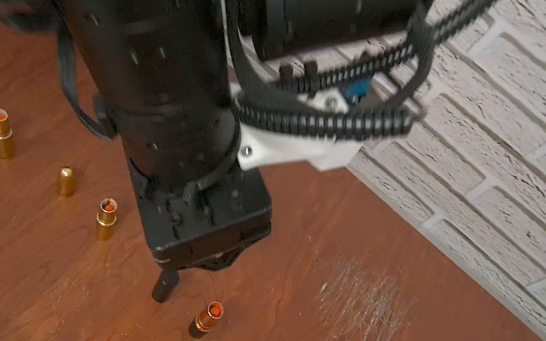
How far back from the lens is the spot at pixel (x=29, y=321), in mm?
343 millimetres

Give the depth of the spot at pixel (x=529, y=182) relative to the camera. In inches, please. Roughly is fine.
23 inches

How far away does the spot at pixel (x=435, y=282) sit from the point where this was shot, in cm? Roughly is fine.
61 centimetres

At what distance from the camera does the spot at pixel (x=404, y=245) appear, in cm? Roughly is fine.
62 centimetres

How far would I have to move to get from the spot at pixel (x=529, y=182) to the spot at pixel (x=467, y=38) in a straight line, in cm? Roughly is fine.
20 centimetres

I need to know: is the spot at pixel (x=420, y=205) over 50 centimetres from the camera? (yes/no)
Yes

